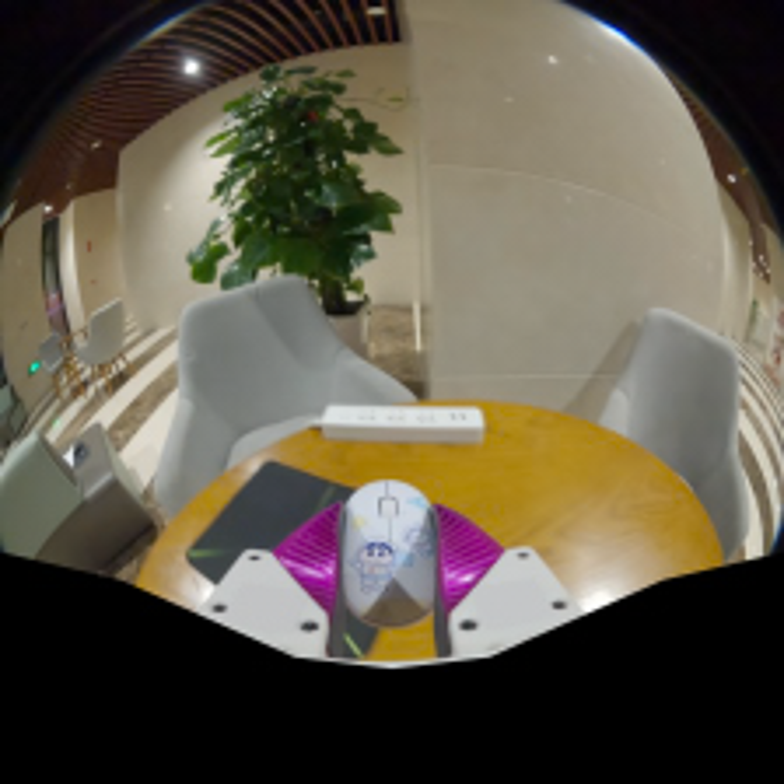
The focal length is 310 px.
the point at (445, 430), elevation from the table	2 cm.
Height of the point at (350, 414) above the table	3 cm.
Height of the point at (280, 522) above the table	0 cm.
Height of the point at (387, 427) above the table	2 cm.
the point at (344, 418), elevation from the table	3 cm.
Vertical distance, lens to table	31 cm.
